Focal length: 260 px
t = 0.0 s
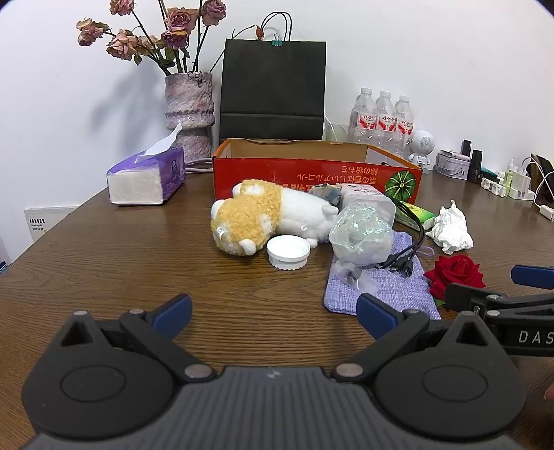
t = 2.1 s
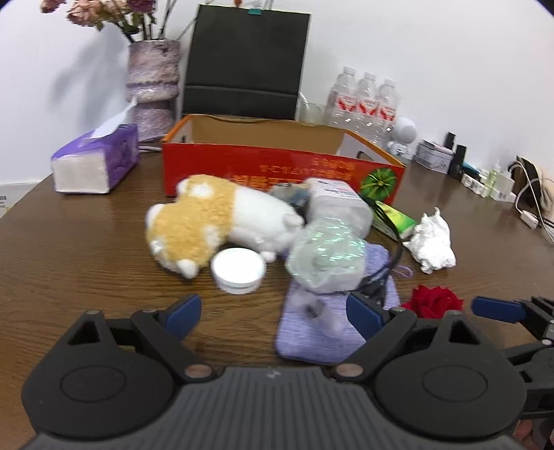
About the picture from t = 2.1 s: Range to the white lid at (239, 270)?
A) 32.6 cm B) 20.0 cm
B
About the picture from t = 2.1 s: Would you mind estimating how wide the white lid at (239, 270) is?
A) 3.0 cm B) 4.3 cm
B
